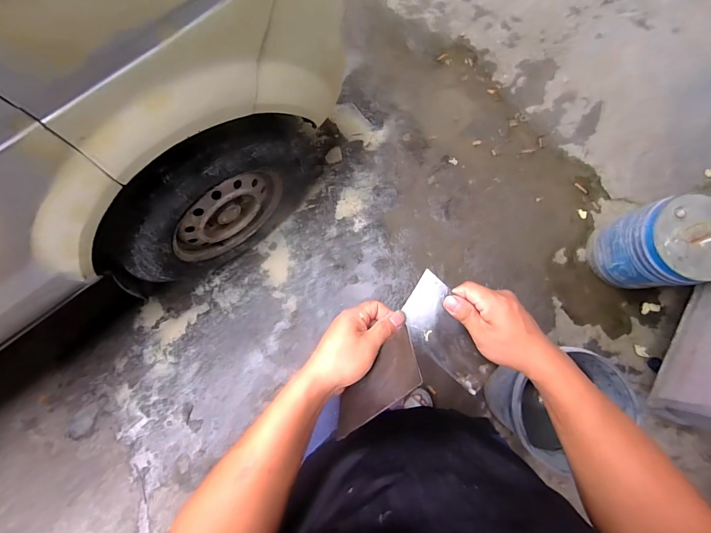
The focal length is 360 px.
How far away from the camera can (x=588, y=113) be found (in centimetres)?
146.8

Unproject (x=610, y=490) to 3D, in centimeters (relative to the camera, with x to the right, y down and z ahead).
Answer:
(23.9, 20.8, 33.3)

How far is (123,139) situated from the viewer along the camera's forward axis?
2.166 ft

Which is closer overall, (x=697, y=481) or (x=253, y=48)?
(x=253, y=48)

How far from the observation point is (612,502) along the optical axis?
33.2cm

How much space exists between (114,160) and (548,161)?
143.9 centimetres

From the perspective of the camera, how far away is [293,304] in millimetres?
1356

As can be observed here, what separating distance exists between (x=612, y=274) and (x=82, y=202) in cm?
153.6

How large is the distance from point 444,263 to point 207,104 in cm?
96.8

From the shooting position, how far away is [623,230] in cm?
112.6

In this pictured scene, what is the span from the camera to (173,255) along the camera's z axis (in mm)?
1054

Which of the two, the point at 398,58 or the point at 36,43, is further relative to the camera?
the point at 398,58

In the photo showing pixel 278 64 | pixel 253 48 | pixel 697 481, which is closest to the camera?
pixel 253 48

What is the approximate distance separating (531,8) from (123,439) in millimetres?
2361

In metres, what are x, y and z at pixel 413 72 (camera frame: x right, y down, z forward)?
(0.249, -0.834, 1.493)

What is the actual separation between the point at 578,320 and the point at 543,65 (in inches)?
41.69

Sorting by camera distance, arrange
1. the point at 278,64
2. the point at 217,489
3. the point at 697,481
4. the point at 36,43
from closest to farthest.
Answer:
the point at 217,489, the point at 36,43, the point at 278,64, the point at 697,481

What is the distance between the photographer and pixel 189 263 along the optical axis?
46.23 inches

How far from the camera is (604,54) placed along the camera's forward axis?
1415mm

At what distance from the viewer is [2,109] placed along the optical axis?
20.27 inches

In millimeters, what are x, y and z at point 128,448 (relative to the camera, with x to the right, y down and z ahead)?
(-803, 643, 1329)

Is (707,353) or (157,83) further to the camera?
(707,353)

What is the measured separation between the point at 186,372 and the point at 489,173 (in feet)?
4.62
